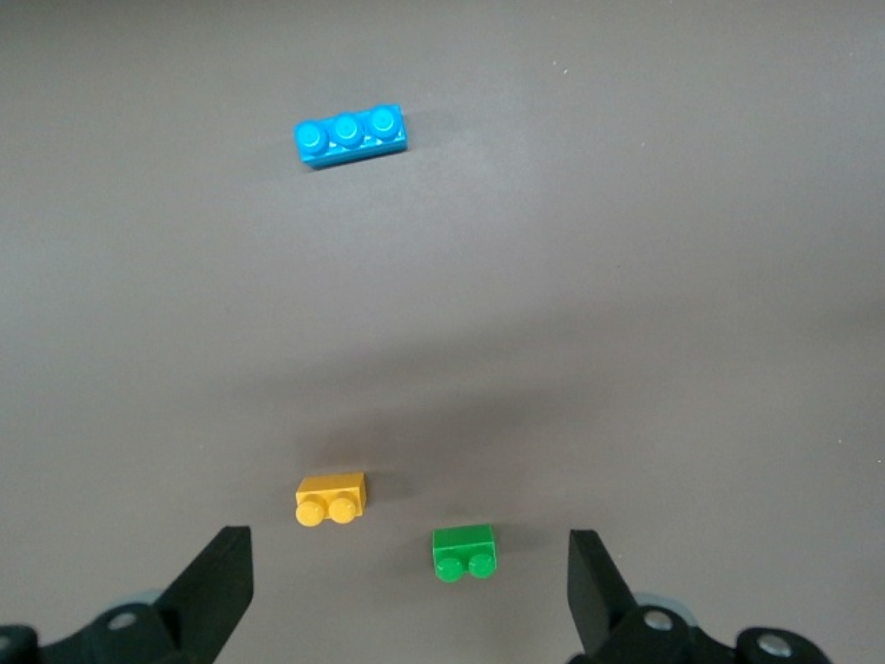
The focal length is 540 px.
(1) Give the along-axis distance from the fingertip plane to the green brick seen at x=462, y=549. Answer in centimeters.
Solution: About 36.2 centimeters
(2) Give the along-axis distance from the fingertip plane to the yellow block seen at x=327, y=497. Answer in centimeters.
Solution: About 34.6 centimeters
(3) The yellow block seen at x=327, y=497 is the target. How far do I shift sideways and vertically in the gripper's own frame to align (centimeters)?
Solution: Left 10.7 centimeters / down 12.3 centimeters
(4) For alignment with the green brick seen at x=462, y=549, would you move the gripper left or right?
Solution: Right
